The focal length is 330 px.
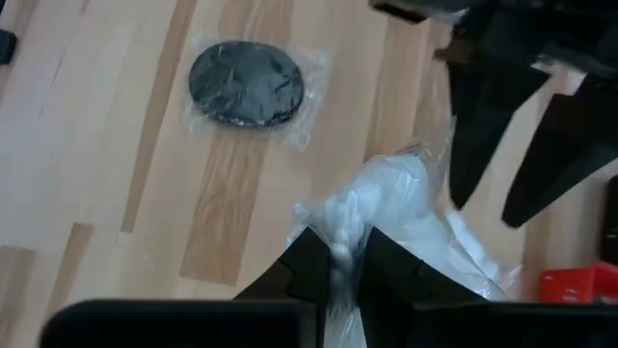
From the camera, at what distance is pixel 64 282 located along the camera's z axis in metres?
0.25

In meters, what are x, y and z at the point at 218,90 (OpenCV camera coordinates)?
(-0.074, -0.069, 0.274)

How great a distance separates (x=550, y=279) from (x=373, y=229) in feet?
1.00

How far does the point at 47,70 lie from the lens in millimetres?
270

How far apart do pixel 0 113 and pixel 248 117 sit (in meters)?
0.19

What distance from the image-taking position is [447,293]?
0.06 m

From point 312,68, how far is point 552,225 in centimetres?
28.4

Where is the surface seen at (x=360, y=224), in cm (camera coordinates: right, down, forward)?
(1.5, 1.5, 9.7)

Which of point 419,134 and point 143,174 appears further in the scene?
point 419,134

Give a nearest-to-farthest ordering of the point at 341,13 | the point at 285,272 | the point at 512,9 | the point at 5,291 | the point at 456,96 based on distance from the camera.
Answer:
the point at 285,272 → the point at 512,9 → the point at 456,96 → the point at 5,291 → the point at 341,13

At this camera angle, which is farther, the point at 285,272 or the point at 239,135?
the point at 239,135

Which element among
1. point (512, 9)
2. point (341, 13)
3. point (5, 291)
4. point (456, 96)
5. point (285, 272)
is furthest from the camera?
point (341, 13)

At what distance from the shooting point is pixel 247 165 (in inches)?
11.32

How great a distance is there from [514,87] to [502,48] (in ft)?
0.06

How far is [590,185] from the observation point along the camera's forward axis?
1.125ft

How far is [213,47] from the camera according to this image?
0.935 feet

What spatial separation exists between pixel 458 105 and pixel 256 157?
174 mm

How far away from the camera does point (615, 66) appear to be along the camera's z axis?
13.2 cm

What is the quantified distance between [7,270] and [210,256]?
5.75 inches

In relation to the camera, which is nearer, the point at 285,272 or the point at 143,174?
the point at 285,272

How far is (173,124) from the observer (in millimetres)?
282

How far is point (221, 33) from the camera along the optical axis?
0.30 m

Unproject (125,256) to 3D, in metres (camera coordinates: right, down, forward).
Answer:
(-0.145, 0.065, 0.262)
